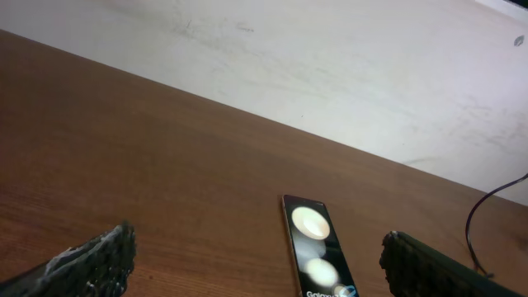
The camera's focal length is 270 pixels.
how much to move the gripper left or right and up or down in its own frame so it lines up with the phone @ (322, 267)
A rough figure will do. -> 7 centimetres right, 19 centimetres down
